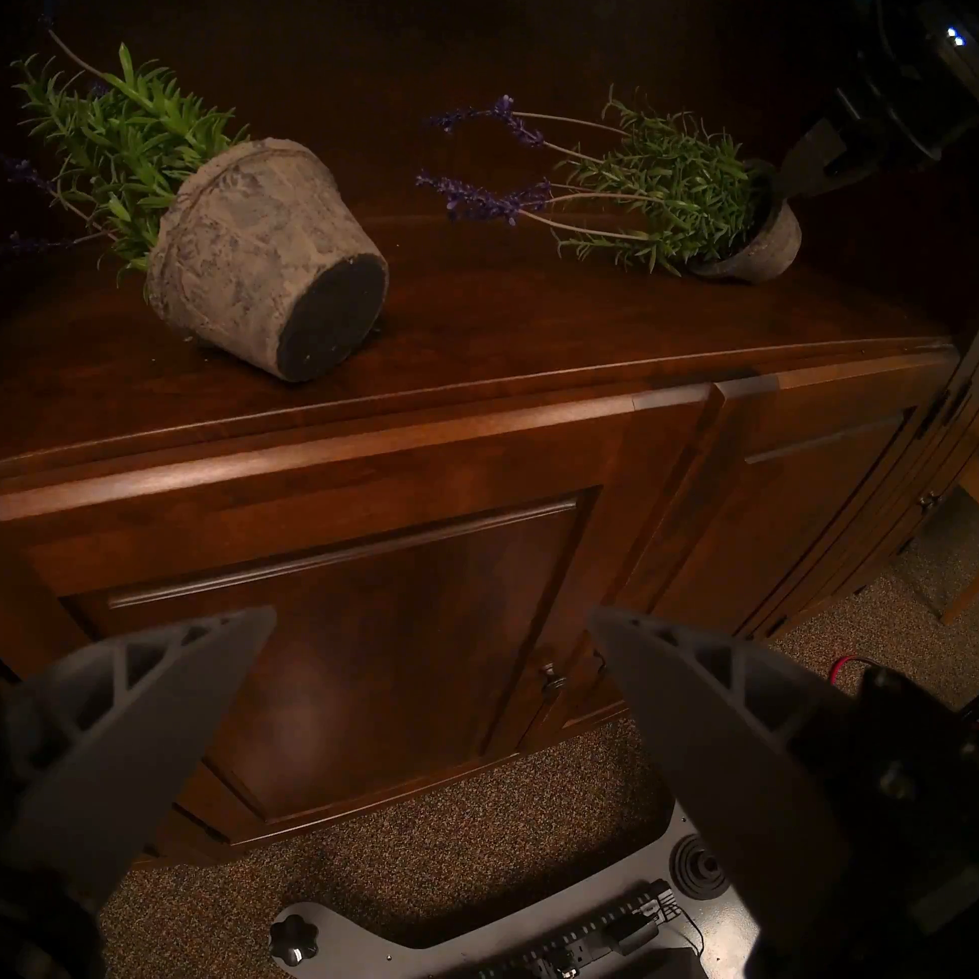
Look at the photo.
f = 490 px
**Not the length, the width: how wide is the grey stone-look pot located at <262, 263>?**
0.092 m

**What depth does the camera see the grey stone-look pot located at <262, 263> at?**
0.168 m

